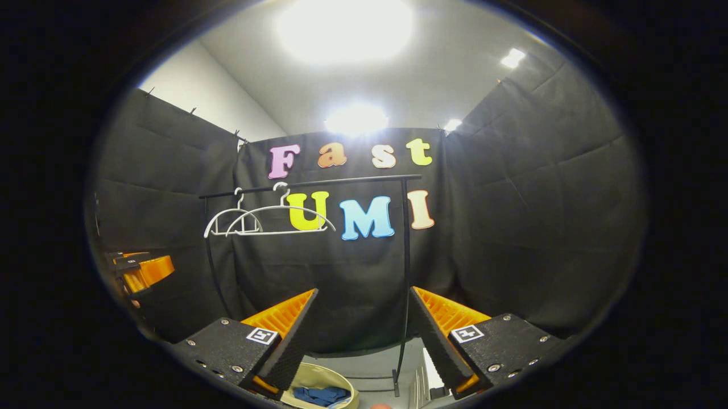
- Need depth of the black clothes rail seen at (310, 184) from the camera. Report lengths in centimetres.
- 56.7 centimeters.
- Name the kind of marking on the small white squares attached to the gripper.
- Black-and-white fiducial marker pattern
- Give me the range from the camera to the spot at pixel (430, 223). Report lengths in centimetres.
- 119.5 centimeters.
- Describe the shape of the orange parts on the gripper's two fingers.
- They are wedge-shaped, tapering to a point at the tip.
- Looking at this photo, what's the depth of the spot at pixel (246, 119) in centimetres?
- 187.1 centimeters.
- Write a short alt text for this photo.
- A fisheye view from a gripper shows white hangers on a black rail in front of dark curtains with colorful letters.
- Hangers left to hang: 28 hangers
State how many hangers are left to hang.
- 28 hangers
